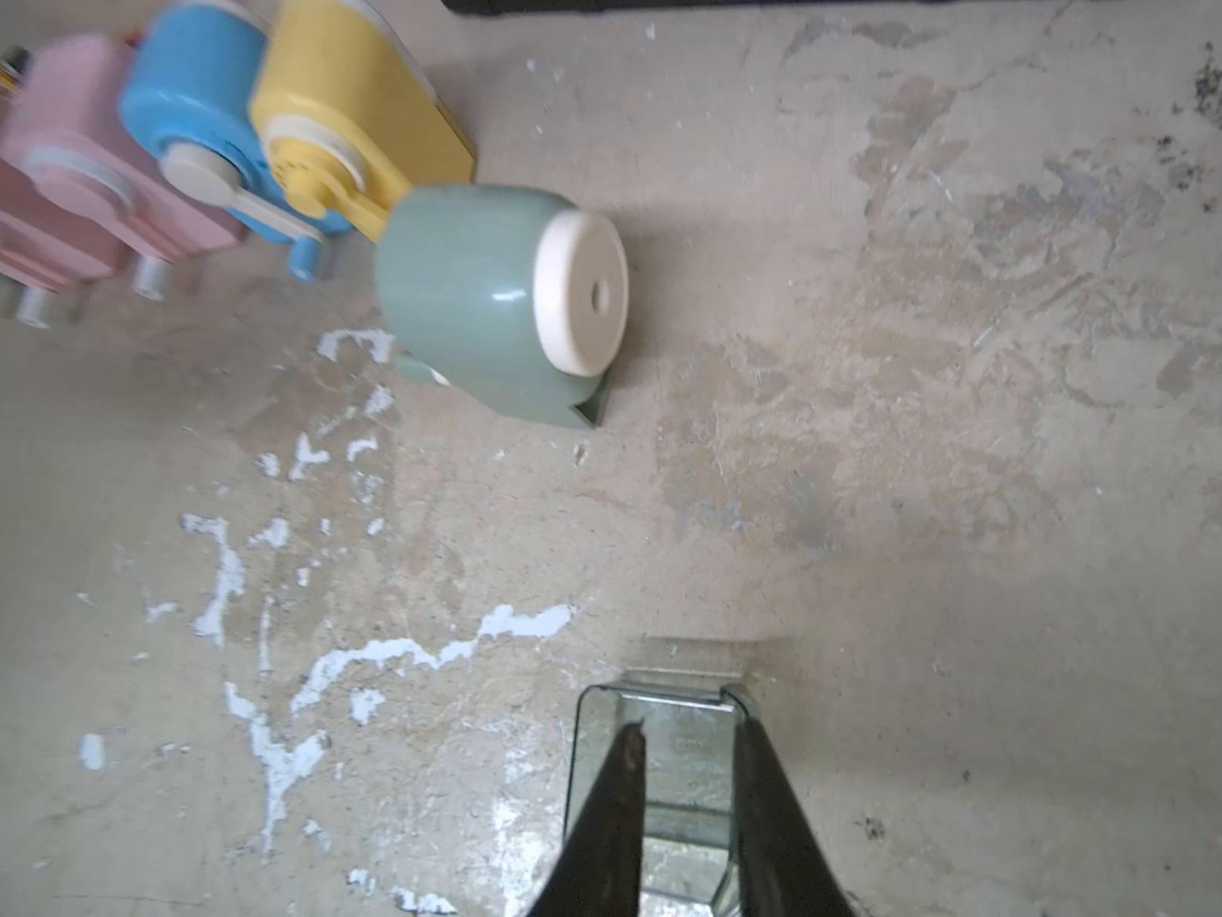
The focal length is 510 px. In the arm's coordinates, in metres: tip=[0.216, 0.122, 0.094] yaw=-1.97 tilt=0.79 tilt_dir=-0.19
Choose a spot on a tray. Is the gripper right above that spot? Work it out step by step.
Tray: at (660, 715)
Going straight down, the gripper lands at: (739, 694)
Error right in the picture ≈ -0.028 m
Error up in the picture ≈ -0.008 m
Picture right, in the arm's axes = (cos(yaw), sin(yaw)) = (cos(-1.97), sin(-1.97)) = (-0.389, -0.921)
Picture up, in the arm's axes = (-sin(yaw), cos(yaw)) = (0.921, -0.389)
Move = error right * picture right + error up * picture up = -0.028 * (-0.389, -0.921) + (-0.008) * (0.921, -0.389) = (0.004, 0.029) m
New position = tip + move = (0.216, 0.122) + (0.004, 0.029) = (0.220, 0.151) m
Distance to move = sqrt(0.004^2 + 0.029^2) = 0.029 m
Lined up (within 0.02 m)? 0.029 >= 0.02, so no
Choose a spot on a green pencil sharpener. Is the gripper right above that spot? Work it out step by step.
Green pencil sharpener: at (493, 294)
Going straight down, the gripper lands at: (739, 694)
Error right in the picture ≈ -0.062 m
Error up in the picture ≈ 0.107 m
Picture right, in the arm's axes = (cos(yaw), sin(yaw)) = (cos(-1.97), sin(-1.97)) = (-0.389, -0.921)
Picture up, in the arm's axes = (-sin(yaw), cos(yaw)) = (0.921, -0.389)
Move = error right * picture right + error up * picture up = -0.062 * (-0.389, -0.921) + 0.107 * (0.921, -0.389) = (0.123, 0.015) m
New position = tip + move = (0.216, 0.122) + (0.123, 0.015) = (0.339, 0.137) m
Distance to move = sqrt(0.123^2 + 0.015^2) = 0.124 m
Lined up (within 0.02 m)? 0.124 >= 0.02, so no
